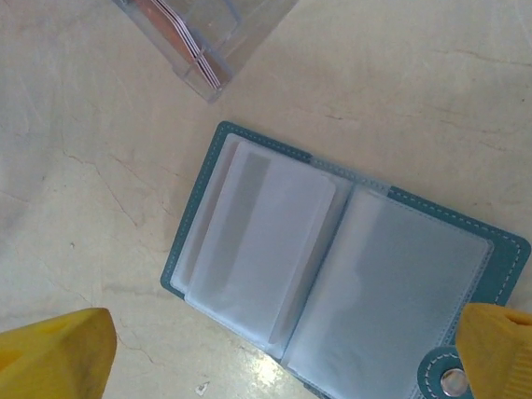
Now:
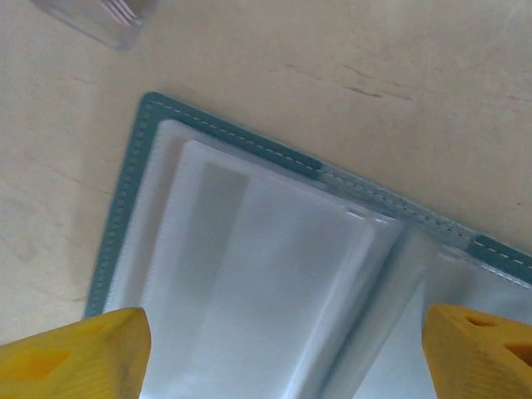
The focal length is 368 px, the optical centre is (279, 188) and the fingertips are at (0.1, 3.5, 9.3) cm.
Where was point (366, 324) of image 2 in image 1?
[332, 245]
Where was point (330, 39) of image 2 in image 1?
[317, 92]
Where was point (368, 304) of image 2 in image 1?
[333, 232]
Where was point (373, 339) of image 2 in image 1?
[336, 255]
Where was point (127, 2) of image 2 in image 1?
[218, 77]
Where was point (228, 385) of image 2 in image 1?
[249, 292]
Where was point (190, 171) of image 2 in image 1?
[239, 159]
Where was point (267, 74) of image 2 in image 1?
[285, 110]
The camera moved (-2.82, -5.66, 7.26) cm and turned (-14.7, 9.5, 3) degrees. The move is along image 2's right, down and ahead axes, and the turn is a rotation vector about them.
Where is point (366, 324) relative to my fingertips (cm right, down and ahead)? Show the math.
Same point in image 1: (332, 245)
Lens distortion: small
With the camera's turn undone = (332, 245) rotated by (14.7, -9.5, -3) degrees = (271, 149)
Shift in y = 149 − 324 = -175 px
Pixels from centre = 149 − 188 = -39 px
Depth = (focal length × move down − pixels from centre × move ahead) / shift = (368 × (-5.66) − (-39) × 7.26) / (-175) = (-2082.88 − (-283.14)) / (-175) = -1799.74 / (-175) = 10.3 cm
Right of the camera = (x − centre x) × depth / focal length = (366 − 279) × 10.3 / 368 = 2.4 cm
Down from the camera = (y − centre y) × depth / focal length = (324 − 188) × 10.3 / 368 = 3.8 cm
From the fingertips = (right, down, depth) − fingertips = (2.4, 3.8, 10.3) − (0.1, 3.5, 9.3) = (2.3, 0.3, 1.0) cm
Is that point where the fingertips would close? maybe
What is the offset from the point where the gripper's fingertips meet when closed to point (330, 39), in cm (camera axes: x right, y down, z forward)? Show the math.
Same point in image 1: (317, 92)
Lens distortion: small
With the camera's turn undone = (317, 92) rotated by (14.7, -9.5, -3) degrees = (248, -19)
Shift in x = 248 − 330 = -82 px
Pixels from centre = 248 − 279 = -31 px
Depth = (focal length × move right − pixels from centre × move ahead) / shift = (368 × (-2.82) − (-31) × 7.26) / (-82) = (-1037.76 − (-225.06)) / (-82) = -812.7 / (-82) = 9.9 cm
Right of the camera = (x − centre x) × depth / focal length = (330 − 279) × 9.9 / 368 = 1.4 cm
Down from the camera = (y − centre y) × depth / focal length = (39 − 188) × 9.9 / 368 = -4.0 cm
From the fingertips = (right, down, depth) − fingertips = (1.4, -4.0, 9.9) − (0.1, 3.5, 9.3) = (1.3, -7.5, 0.6) cm
Is that point where the fingertips would close? no
